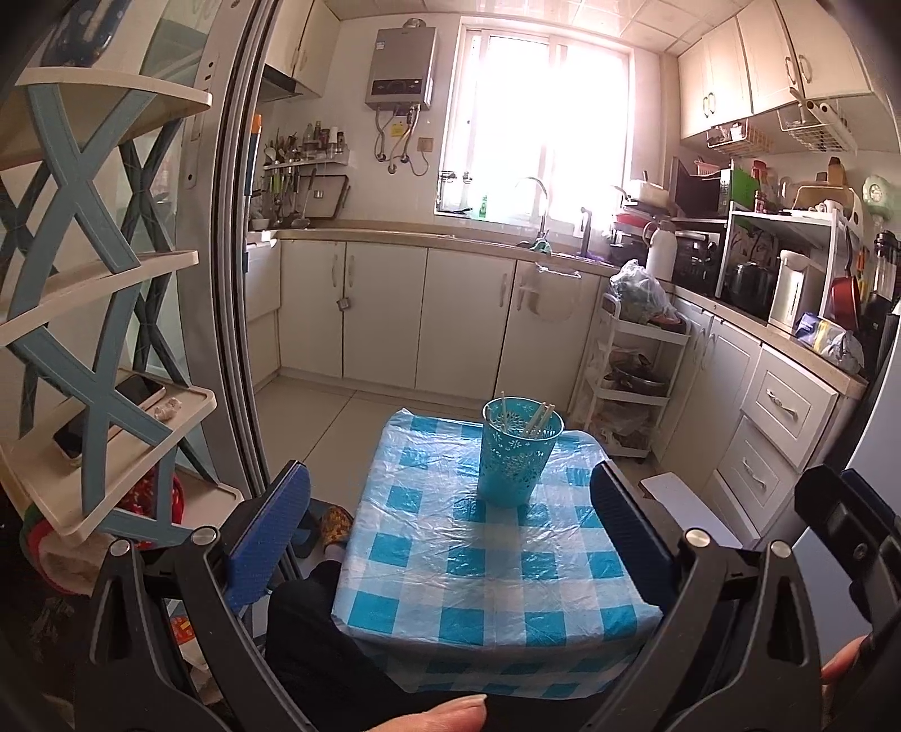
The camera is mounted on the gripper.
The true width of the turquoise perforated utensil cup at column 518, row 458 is 11.2 centimetres.
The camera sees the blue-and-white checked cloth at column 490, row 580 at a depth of 42.0 centimetres.
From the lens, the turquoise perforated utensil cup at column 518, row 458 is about 51.4 centimetres away.
